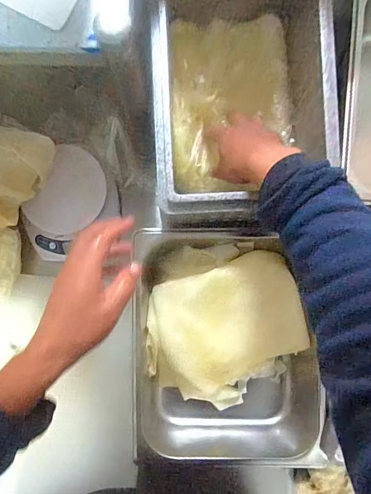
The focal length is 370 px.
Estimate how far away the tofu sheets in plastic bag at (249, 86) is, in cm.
53.5
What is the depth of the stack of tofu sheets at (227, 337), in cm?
56.0
